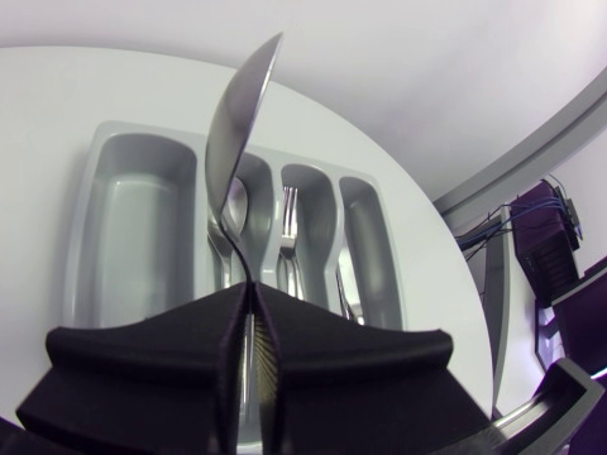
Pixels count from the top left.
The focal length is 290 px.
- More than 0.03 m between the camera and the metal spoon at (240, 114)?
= yes
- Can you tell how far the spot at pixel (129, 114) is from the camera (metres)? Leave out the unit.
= 0.248
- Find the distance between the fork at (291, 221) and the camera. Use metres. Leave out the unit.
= 0.282
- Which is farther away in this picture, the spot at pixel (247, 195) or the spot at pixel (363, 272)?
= spot at pixel (363, 272)
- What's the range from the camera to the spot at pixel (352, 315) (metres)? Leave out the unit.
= 0.291
